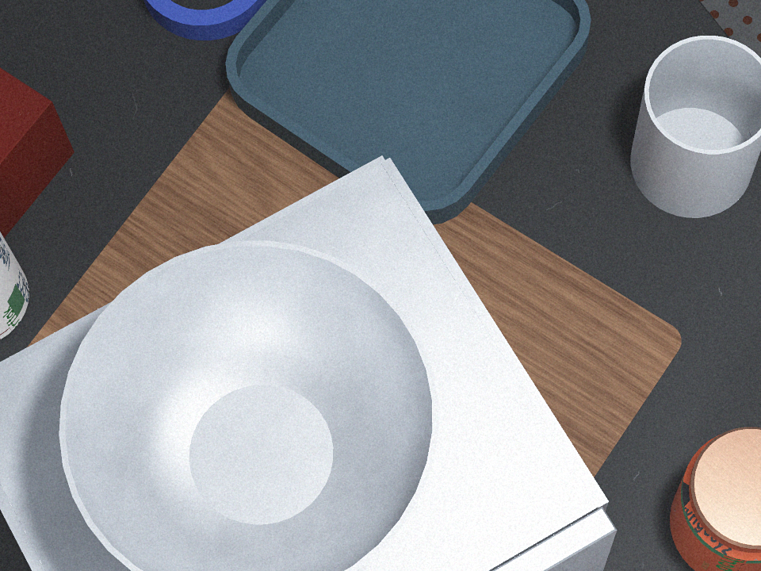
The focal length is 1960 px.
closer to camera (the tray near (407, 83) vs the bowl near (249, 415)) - The bowl.
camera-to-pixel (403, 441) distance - 99 centimeters.
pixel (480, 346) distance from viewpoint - 103 centimeters.
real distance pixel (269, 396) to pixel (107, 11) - 56 centimeters.
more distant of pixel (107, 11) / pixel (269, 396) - Pixel (107, 11).
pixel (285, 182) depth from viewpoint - 144 centimeters.
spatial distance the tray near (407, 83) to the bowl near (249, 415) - 50 centimeters.
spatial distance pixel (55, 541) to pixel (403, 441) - 19 centimeters.
